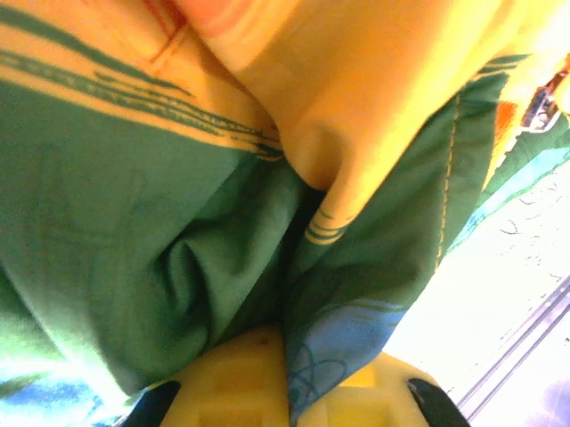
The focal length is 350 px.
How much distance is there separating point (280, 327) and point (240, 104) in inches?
2.11

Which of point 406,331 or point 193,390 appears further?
point 406,331

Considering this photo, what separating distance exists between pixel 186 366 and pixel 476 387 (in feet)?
0.731

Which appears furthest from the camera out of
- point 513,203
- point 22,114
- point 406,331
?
point 513,203

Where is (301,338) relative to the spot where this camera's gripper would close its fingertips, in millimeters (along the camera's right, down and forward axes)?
(1, -12, -31)

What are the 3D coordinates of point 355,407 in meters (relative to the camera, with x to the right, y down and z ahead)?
(0.012, 0.033, 0.059)

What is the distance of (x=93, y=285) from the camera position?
0.165 feet

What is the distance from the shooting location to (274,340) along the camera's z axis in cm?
8.0

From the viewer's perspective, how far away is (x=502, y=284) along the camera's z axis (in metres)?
0.195

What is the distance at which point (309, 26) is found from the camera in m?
0.050

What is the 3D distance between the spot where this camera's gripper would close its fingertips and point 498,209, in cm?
12.3

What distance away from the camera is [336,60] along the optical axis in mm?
52

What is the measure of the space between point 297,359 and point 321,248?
21 millimetres

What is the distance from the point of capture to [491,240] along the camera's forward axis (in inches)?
6.60

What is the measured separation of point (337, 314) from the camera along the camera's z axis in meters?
0.062

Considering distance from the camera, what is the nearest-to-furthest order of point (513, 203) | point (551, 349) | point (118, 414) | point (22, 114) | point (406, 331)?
1. point (22, 114)
2. point (118, 414)
3. point (406, 331)
4. point (513, 203)
5. point (551, 349)

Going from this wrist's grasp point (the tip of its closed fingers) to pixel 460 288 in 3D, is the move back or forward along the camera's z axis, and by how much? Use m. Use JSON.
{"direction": "forward", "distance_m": 0.069}

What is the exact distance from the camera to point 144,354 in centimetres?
5.8

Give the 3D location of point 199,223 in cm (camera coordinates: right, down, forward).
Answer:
(-1.7, 0.2, 6.5)

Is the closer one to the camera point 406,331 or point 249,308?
point 249,308

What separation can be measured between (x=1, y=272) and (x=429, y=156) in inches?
2.69

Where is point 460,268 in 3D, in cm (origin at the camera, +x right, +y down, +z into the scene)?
(7.8, 2.5, 15.7)

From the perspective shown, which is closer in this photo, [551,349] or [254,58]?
[254,58]

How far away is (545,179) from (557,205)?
0.131 ft

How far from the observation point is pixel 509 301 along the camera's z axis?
21.0cm

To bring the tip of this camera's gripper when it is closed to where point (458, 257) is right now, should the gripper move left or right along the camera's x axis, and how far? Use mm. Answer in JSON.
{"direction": "right", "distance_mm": 73}

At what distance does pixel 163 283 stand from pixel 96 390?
0.070 ft
